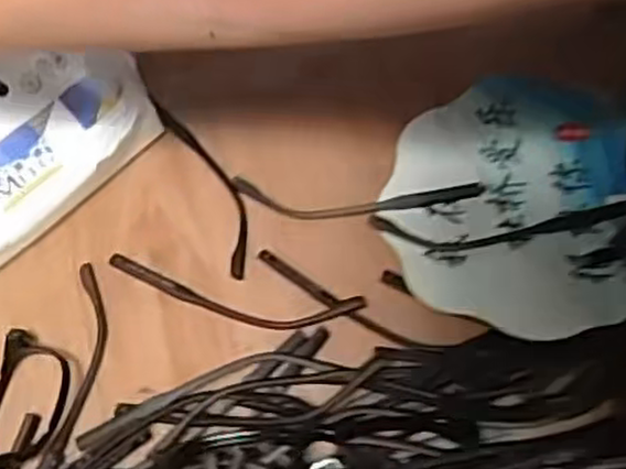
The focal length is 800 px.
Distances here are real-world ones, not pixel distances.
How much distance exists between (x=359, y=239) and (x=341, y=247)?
0.034 ft

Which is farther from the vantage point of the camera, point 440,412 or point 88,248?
point 88,248

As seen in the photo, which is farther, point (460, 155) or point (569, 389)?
point (460, 155)

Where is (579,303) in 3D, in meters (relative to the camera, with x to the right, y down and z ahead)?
(0.124, 0.032, 0.371)

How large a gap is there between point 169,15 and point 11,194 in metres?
0.175

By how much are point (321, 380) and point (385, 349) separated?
0.035 metres

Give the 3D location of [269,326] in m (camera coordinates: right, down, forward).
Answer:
(-0.021, 0.045, 0.389)

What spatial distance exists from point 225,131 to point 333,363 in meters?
0.147

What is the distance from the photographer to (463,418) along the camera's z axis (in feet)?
1.179

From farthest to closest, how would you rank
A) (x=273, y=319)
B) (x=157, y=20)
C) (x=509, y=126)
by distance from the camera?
(x=509, y=126) > (x=273, y=319) > (x=157, y=20)

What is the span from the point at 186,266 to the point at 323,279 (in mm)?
71

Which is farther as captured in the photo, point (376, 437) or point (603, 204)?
point (603, 204)

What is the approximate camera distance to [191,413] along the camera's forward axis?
0.364 metres

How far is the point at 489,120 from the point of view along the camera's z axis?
43.4 centimetres

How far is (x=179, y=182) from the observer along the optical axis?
1.417ft

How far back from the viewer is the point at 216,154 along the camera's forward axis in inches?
17.13

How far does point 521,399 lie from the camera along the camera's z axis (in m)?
0.361

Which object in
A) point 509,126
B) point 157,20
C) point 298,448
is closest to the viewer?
point 157,20

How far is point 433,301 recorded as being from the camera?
0.382m

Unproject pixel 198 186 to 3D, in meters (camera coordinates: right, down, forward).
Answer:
(-0.062, -0.026, 0.429)

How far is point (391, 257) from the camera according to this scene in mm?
399

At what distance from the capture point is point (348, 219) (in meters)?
0.411

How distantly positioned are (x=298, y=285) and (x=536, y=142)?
0.150 metres
